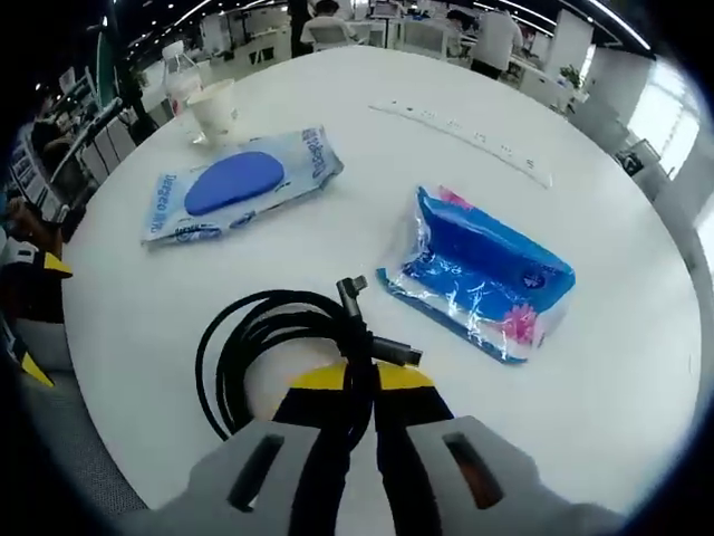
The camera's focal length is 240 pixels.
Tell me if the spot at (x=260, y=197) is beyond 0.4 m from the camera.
no
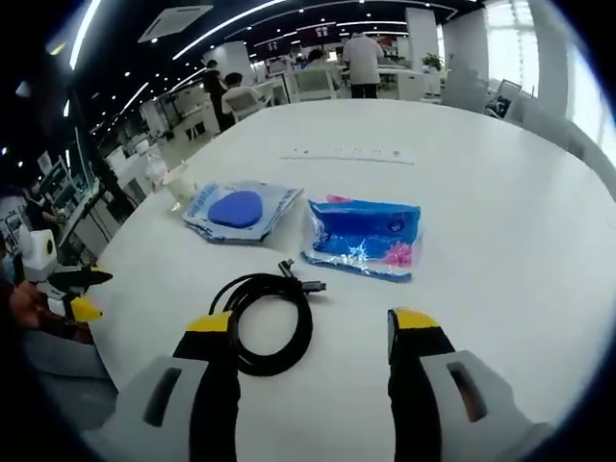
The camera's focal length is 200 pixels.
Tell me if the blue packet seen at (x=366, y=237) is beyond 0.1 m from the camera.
yes
